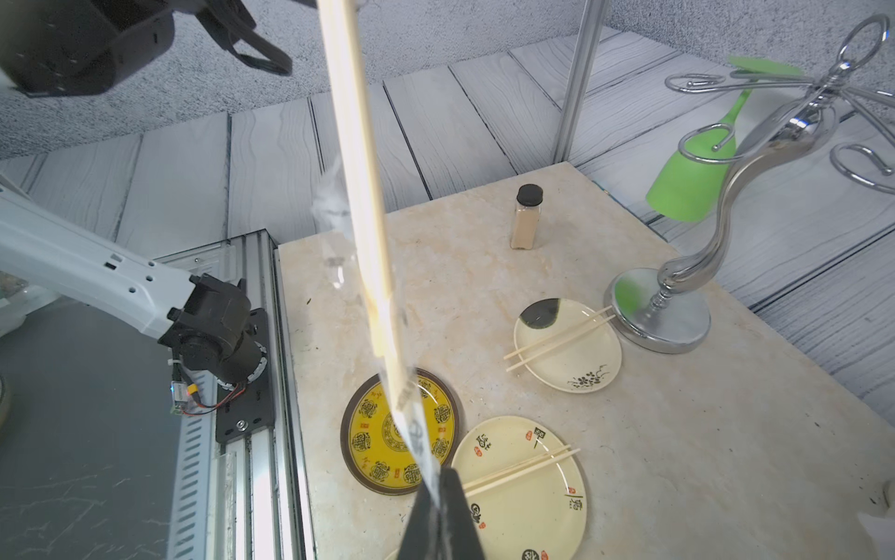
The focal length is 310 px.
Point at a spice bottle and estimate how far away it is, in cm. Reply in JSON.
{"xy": [526, 218], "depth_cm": 54.2}
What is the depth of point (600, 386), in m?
0.416
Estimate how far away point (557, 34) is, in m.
0.607
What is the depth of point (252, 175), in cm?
56.7
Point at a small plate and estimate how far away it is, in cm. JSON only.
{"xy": [576, 358], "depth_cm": 45.2}
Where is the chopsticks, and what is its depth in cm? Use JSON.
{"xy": [361, 159], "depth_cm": 6.6}
